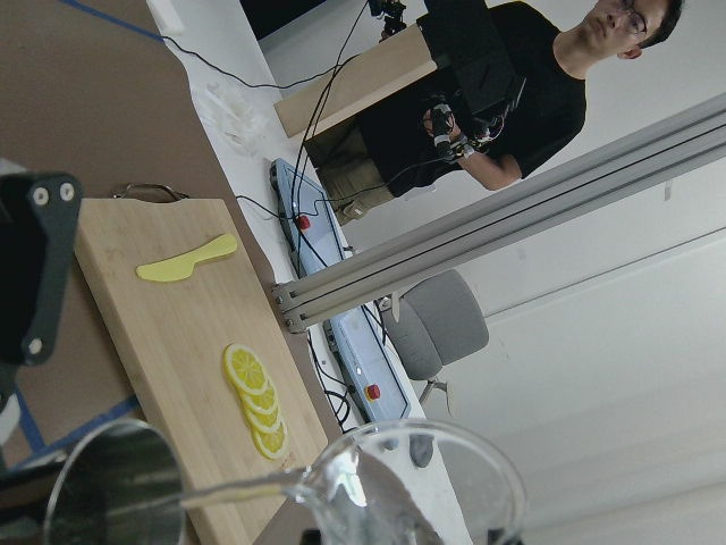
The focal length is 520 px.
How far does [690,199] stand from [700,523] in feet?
4.33

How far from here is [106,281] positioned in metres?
0.42

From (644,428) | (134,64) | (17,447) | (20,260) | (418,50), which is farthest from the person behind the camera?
(644,428)

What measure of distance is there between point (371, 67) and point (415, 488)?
123.1cm

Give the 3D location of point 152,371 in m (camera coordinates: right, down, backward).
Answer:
(-0.174, 0.083, -0.430)

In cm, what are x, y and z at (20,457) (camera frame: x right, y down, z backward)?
(-21.6, 11.7, -32.8)

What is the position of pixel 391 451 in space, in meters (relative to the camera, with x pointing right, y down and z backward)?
(0.007, 0.048, -0.140)

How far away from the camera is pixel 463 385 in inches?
105.55

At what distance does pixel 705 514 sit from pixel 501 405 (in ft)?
3.02

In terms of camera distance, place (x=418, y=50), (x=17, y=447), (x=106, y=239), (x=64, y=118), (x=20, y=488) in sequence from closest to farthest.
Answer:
1. (x=20, y=488)
2. (x=17, y=447)
3. (x=106, y=239)
4. (x=64, y=118)
5. (x=418, y=50)

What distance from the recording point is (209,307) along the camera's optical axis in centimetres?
53.5

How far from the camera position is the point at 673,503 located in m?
2.17

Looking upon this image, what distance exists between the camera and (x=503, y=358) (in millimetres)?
2596

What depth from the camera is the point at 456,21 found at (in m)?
1.17

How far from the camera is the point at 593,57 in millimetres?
1543

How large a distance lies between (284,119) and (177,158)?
28.27 inches

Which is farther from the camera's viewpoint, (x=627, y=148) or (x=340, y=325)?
(x=340, y=325)

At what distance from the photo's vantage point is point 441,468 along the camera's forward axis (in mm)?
137

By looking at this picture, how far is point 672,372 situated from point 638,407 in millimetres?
221

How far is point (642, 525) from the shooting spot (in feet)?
7.08

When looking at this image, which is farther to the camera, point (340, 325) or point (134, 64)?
point (340, 325)

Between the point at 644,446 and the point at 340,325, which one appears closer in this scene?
the point at 340,325

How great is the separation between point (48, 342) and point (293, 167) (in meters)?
1.04
